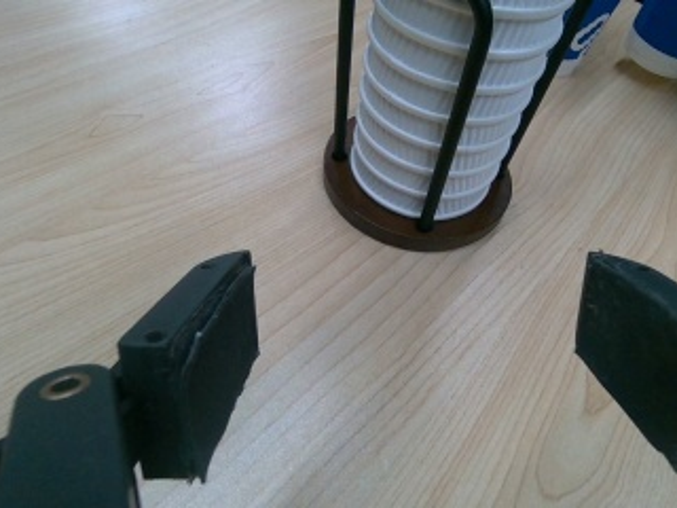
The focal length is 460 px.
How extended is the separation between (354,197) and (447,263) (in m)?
0.058

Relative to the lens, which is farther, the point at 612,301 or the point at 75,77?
the point at 75,77

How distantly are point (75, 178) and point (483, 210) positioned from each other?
0.212 m

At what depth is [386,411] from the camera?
18.2cm

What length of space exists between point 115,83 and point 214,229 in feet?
0.446

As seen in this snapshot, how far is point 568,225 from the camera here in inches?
10.00

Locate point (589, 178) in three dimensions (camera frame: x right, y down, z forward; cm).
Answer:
(16.0, -4.8, 28.0)

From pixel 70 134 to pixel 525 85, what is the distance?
0.779 ft

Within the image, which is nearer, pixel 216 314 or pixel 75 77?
pixel 216 314

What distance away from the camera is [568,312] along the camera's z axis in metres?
0.218

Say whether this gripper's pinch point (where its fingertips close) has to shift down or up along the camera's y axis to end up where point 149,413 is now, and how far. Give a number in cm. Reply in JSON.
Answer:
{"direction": "down", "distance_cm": 1.7}

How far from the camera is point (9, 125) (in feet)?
0.854

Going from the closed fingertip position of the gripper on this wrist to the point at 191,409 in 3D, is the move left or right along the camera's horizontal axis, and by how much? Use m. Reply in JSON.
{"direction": "left", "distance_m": 0.040}

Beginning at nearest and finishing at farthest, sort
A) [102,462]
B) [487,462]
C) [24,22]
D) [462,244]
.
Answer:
1. [102,462]
2. [487,462]
3. [462,244]
4. [24,22]

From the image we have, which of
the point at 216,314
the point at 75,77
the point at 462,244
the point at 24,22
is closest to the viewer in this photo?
the point at 216,314

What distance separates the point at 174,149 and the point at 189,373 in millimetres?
218

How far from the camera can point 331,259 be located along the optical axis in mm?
225

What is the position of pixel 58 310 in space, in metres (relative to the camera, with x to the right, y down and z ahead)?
(-0.116, 0.023, 0.197)

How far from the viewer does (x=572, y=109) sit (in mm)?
325

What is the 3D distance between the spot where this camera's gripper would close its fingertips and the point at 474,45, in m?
0.090

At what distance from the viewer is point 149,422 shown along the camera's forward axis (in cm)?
6.9

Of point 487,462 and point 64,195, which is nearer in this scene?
point 487,462

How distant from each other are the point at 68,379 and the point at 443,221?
0.629 feet

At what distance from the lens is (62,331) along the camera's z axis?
19.2cm

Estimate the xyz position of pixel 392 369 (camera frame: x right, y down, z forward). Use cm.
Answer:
(2.3, 4.9, 19.3)

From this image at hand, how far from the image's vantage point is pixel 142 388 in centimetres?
6.7

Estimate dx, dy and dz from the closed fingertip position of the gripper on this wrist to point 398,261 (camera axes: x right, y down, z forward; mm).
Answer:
(13, -3, 116)
